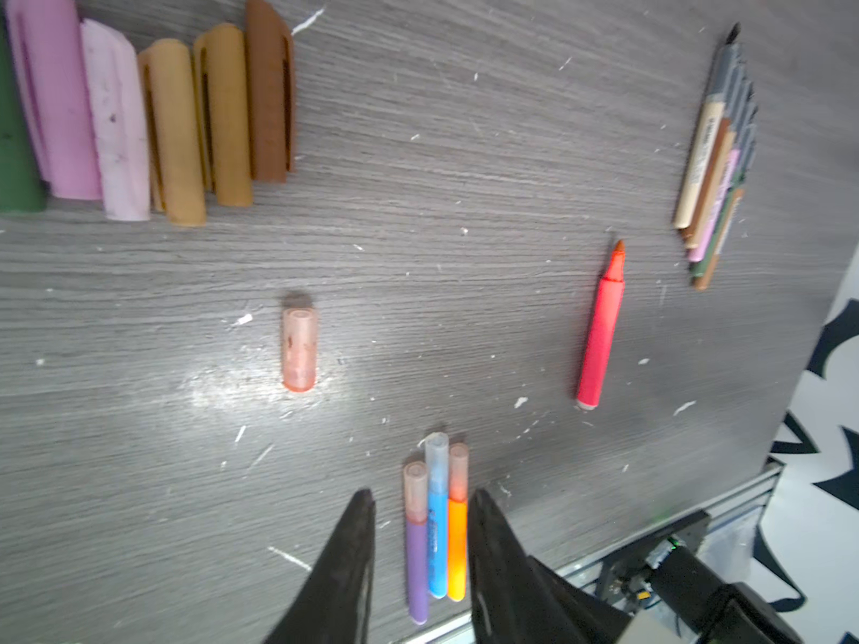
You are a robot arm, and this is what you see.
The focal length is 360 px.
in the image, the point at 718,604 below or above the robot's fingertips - below
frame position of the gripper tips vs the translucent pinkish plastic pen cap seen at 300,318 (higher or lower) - lower
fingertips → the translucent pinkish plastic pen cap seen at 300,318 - 9.8 centimetres
